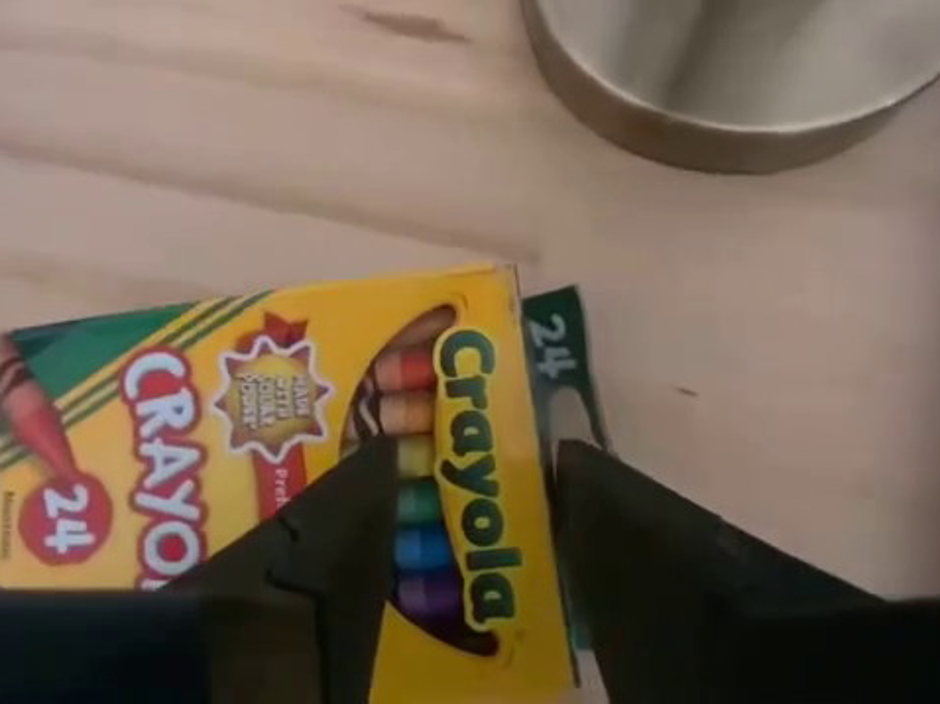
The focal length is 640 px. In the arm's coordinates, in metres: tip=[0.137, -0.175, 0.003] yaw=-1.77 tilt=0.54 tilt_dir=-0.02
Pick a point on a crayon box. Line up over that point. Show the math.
Crayon box: at (286, 459)
Spot straight below the gripper: (490, 465)
Gap right in the picture ≈ -0.034 m
Gap up in the picture ≈ 0.000 m
Picture right, in the arm's axes = (cos(yaw), sin(yaw)) = (cos(-1.77), sin(-1.77)) = (-0.198, -0.980)
Picture up, in the arm's axes = (-sin(yaw), cos(yaw)) = (0.980, -0.198)
Move = gap right * picture right + gap up * picture up = -0.034 * (-0.198, -0.980) + 0.000 * (0.980, -0.198) = (0.007, 0.033) m
Target = tip + move = (0.137, -0.175) + (0.007, 0.033) = (0.144, -0.142) m
Distance to move = sqrt(0.007^2 + 0.033^2) = 0.034 m
Lined up to begin with (within 0.02 m)? 0.034 >= 0.02, so no
